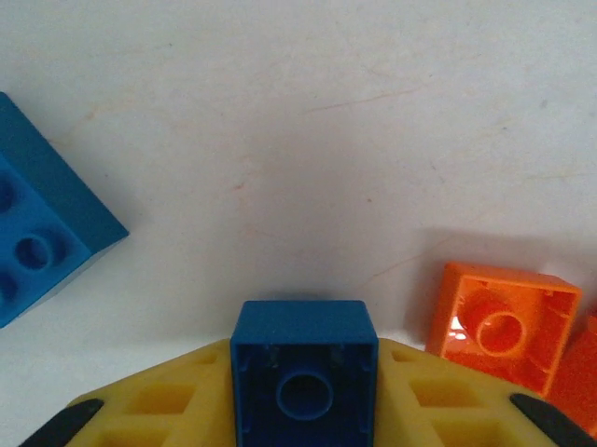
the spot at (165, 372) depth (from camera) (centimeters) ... 7
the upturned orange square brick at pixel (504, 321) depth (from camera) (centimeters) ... 10
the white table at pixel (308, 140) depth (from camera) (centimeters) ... 10
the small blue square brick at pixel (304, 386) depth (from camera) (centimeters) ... 9
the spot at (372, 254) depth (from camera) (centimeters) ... 10
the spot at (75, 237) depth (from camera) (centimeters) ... 8
